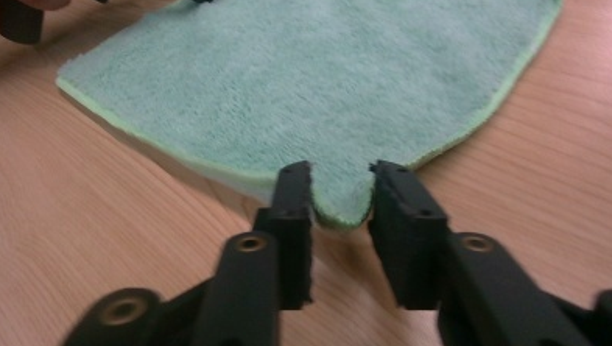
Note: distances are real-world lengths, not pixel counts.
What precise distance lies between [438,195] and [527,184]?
3.5 centimetres

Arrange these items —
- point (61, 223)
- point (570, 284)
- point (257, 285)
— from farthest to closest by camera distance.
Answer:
point (61, 223), point (570, 284), point (257, 285)

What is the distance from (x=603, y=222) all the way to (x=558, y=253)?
2.2 centimetres

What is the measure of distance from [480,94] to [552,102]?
50 mm

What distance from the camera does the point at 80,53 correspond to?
0.827 ft

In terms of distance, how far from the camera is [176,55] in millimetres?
219

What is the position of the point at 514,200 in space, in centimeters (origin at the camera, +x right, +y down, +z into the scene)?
(7.9, 1.0, 12.6)

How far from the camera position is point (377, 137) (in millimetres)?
122

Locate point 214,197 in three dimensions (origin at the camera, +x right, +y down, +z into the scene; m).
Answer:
(-0.040, 0.011, 0.149)

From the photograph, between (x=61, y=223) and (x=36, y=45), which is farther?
(x=36, y=45)

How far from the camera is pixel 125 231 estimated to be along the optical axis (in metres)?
0.149

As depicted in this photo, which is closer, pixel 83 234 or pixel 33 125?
pixel 83 234

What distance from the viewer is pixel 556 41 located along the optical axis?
0.175m

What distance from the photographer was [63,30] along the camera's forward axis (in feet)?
0.924

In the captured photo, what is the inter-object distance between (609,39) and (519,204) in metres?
0.119

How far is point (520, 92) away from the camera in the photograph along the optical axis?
15.8 cm

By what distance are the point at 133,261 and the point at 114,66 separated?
0.149 meters

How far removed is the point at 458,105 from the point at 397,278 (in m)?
0.078

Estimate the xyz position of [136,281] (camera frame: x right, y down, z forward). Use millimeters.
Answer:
(-66, 42, 133)

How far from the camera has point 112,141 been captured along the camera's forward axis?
0.186 meters

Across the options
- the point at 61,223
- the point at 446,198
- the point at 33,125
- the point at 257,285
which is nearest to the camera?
the point at 257,285

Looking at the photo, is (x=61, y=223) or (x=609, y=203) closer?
(x=609, y=203)

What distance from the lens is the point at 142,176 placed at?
0.544ft
